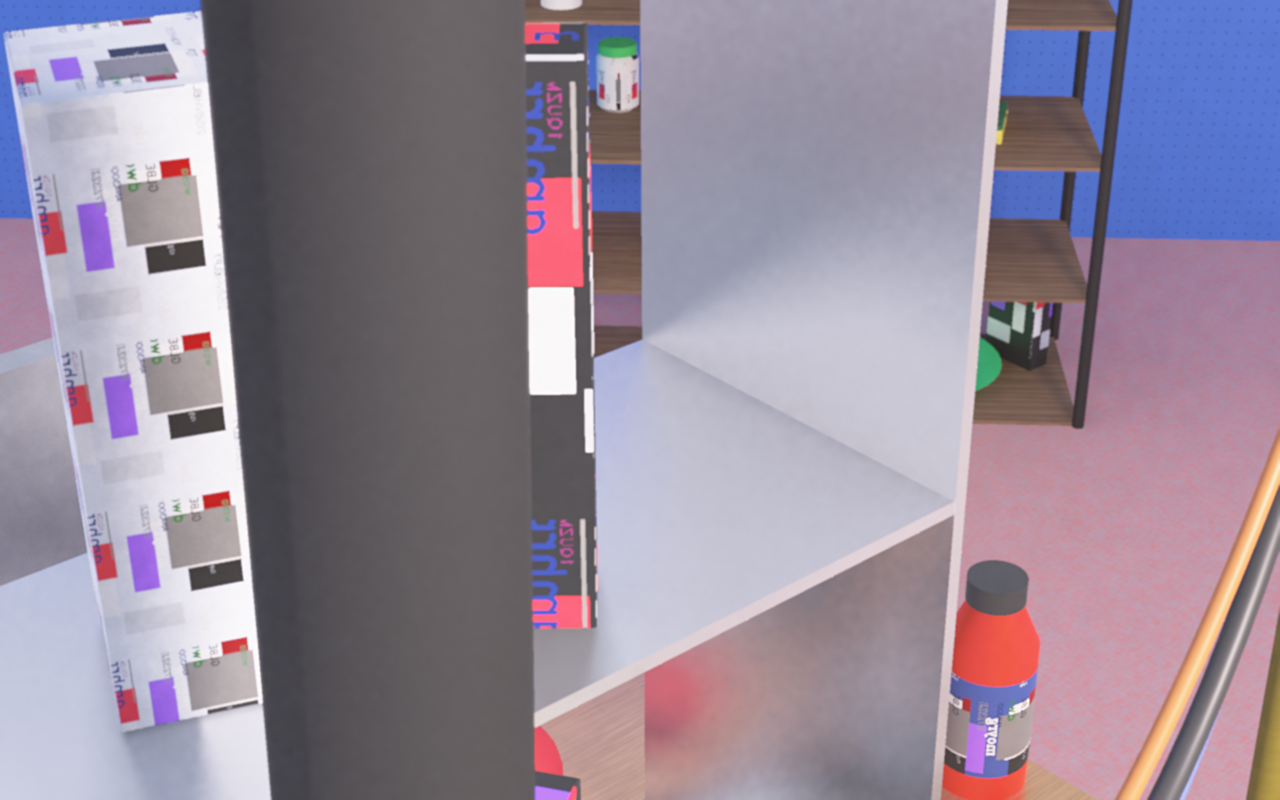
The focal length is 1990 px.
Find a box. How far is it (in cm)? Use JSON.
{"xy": [143, 352], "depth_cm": 56.3}
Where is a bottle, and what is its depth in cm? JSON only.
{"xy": [991, 685], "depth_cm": 97.3}
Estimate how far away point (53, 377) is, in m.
1.028
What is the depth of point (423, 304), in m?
0.403
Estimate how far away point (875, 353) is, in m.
0.745
